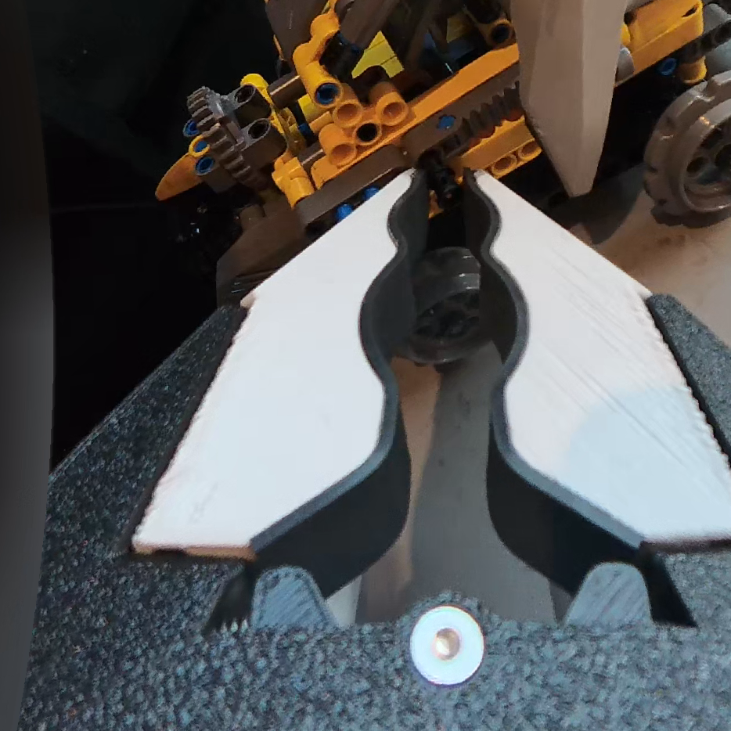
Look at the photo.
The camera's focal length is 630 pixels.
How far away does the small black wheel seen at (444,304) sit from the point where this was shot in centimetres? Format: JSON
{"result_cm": 15.5}

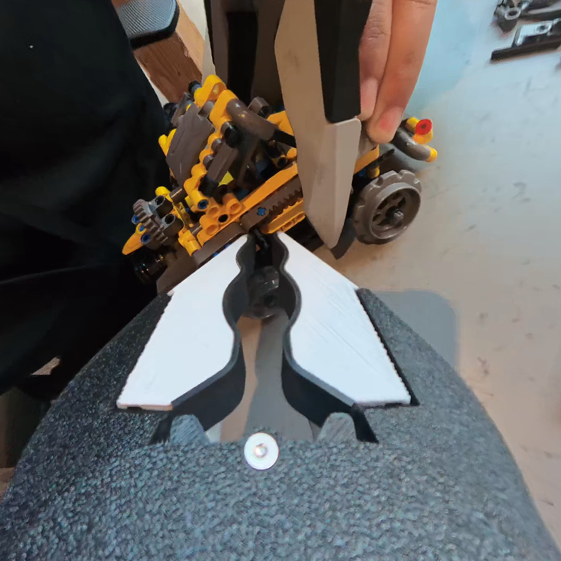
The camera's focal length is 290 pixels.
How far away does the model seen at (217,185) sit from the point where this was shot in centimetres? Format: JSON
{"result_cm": 13.0}

